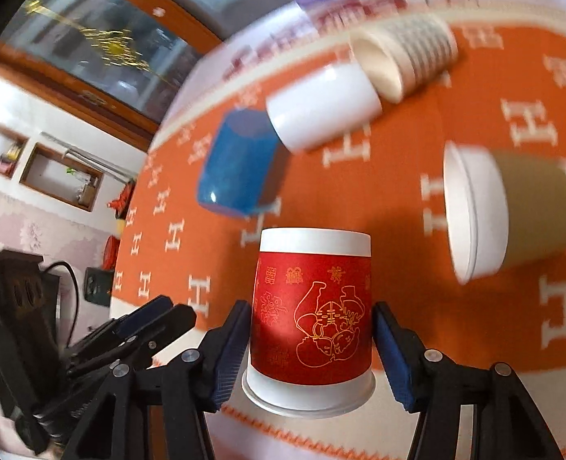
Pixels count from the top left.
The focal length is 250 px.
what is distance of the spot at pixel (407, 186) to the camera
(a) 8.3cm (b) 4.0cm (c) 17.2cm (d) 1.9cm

c

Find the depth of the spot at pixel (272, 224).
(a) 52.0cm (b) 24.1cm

b

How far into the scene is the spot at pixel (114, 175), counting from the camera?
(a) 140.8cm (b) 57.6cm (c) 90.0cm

a

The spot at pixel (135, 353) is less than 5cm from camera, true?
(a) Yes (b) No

b

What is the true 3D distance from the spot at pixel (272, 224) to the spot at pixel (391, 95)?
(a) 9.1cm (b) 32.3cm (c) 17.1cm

c

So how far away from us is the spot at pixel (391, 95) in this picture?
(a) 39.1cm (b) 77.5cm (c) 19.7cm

c

